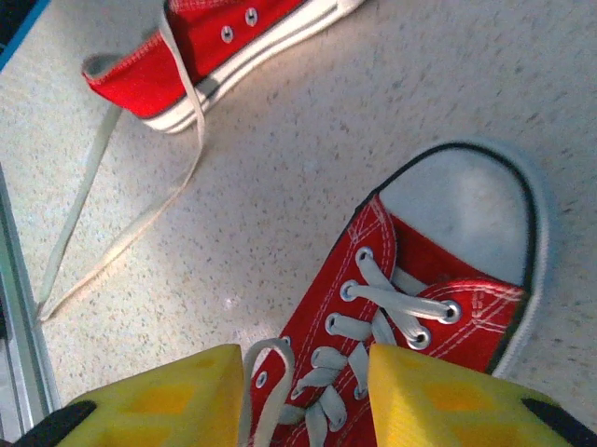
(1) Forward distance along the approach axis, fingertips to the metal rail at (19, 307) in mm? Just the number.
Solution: 213
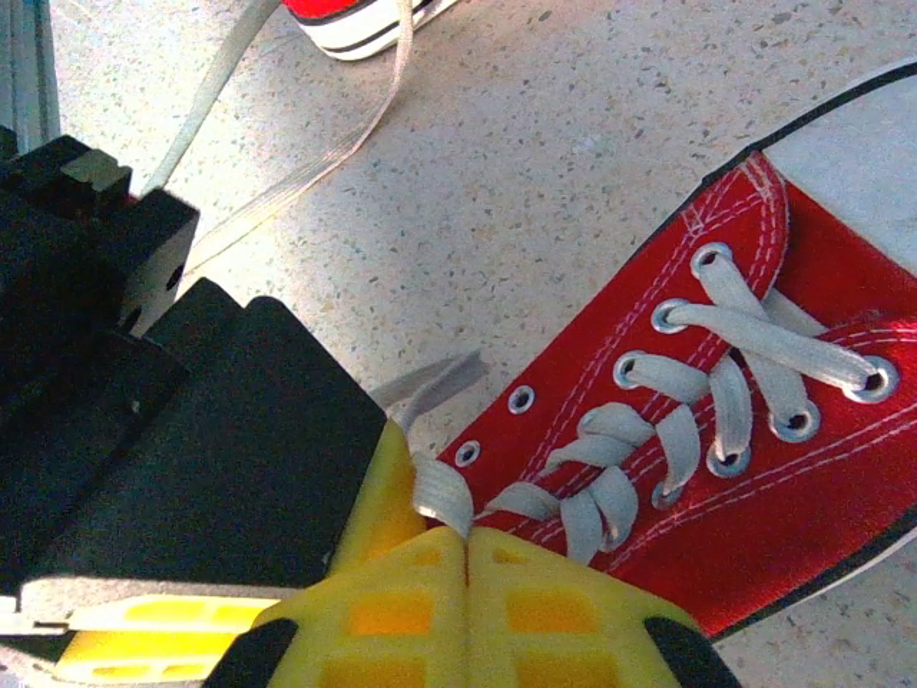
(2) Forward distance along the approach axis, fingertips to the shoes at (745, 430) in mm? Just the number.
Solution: 29
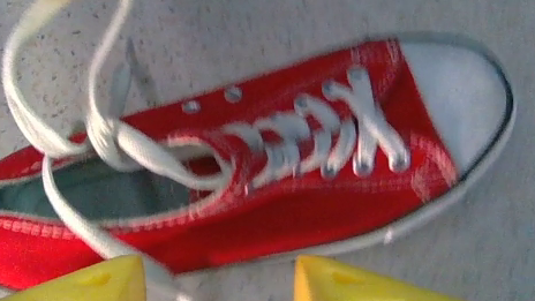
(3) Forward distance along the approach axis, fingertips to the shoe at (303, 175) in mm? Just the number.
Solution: 83
